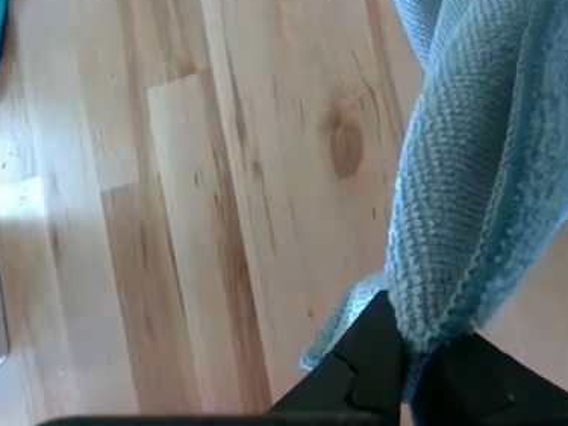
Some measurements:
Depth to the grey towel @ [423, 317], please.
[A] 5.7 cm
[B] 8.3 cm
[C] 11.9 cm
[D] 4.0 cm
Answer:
B
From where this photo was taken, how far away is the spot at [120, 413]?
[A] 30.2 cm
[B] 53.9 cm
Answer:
A
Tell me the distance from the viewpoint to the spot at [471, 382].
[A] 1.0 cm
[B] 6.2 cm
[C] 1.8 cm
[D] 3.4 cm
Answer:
B
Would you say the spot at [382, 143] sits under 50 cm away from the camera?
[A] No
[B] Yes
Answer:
B
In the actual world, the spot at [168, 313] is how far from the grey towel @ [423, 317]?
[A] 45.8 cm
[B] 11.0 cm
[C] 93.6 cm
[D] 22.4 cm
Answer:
D
